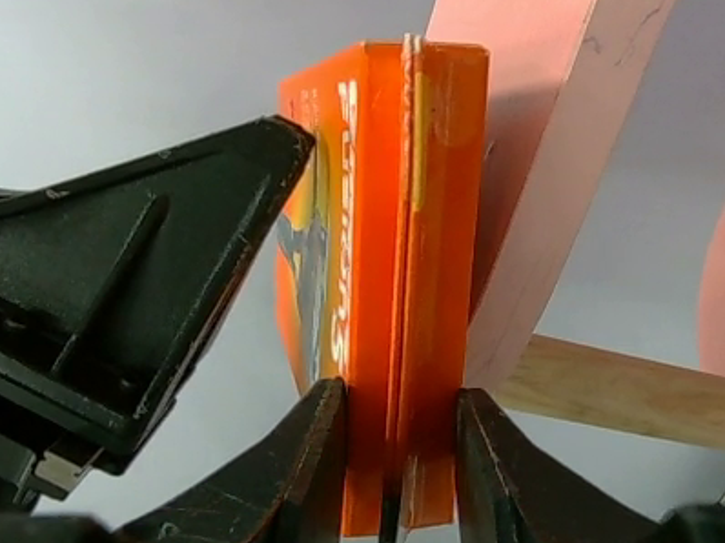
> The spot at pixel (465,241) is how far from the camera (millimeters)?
About 118 millimeters
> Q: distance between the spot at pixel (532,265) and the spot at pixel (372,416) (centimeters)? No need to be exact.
About 5 centimeters
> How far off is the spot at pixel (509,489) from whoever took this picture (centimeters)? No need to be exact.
About 9 centimeters
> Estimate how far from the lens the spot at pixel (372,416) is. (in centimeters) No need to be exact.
About 12 centimeters
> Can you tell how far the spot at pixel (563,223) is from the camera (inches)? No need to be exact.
About 6 inches
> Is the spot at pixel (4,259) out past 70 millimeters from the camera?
Yes
